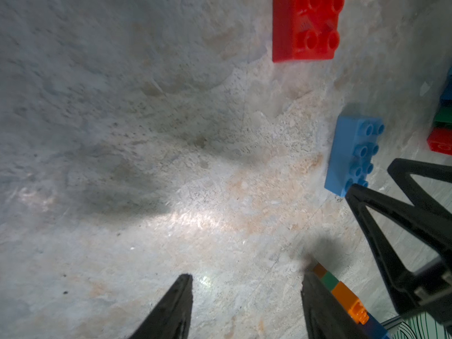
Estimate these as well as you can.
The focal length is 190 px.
**Approach-axis distance from fingertips to the light blue brick at (355, 147), please. (Unit: centimetres)**
8.4 cm.

**Is the light blue brick at (355, 147) sitting left or right of the fingertips?**
Right.

**What lateral offset separates the red square lego brick at (306, 36) from the gripper's fingertips in centimetres?**
Right: 3.0 cm.

